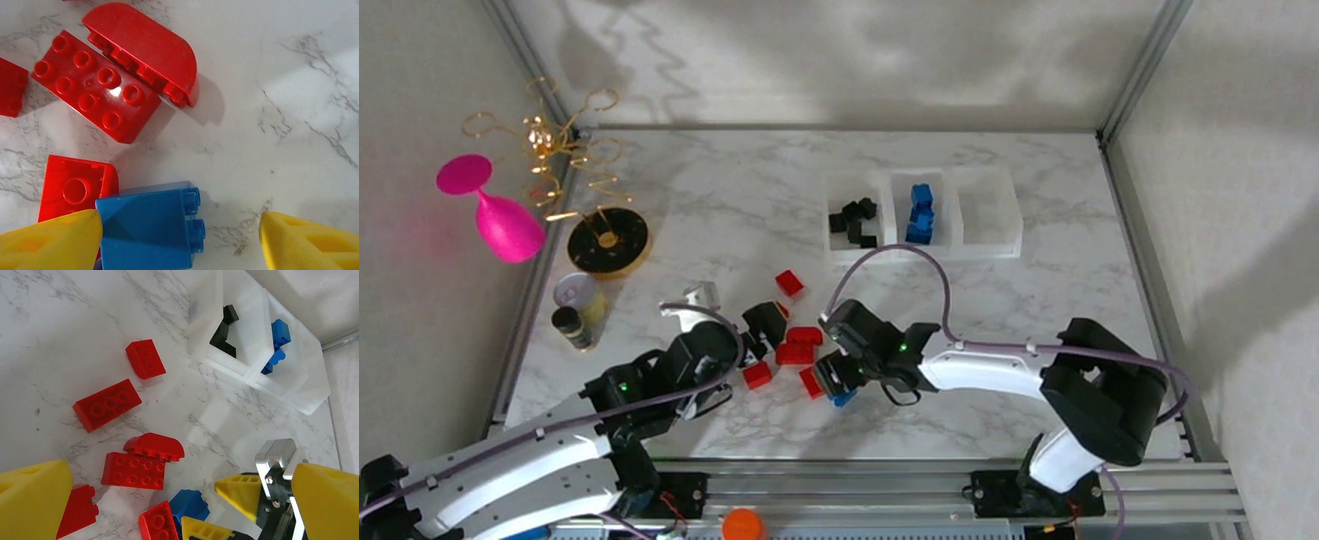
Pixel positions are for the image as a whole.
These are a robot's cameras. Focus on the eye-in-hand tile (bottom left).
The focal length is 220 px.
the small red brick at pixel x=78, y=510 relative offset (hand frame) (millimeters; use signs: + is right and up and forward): [-83, -89, 41]
